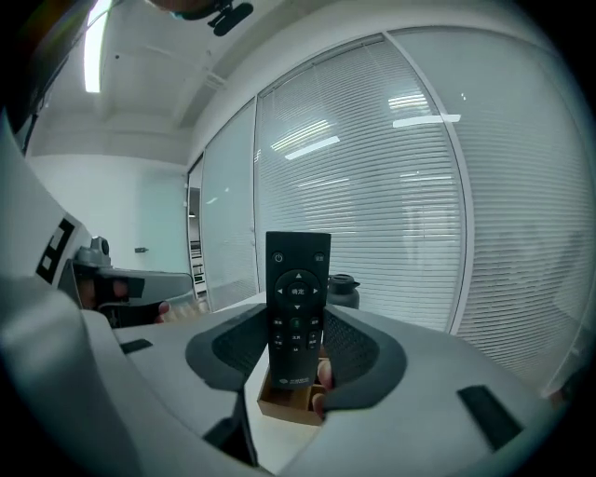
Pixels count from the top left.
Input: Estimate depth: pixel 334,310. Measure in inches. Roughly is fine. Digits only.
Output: 4
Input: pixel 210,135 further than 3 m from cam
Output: No
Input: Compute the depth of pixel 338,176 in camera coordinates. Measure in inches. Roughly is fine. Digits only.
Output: 24
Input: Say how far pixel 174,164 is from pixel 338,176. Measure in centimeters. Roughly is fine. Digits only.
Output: 307
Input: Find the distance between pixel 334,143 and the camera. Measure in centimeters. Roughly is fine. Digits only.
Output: 60
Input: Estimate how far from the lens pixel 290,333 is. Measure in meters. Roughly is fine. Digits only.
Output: 0.10
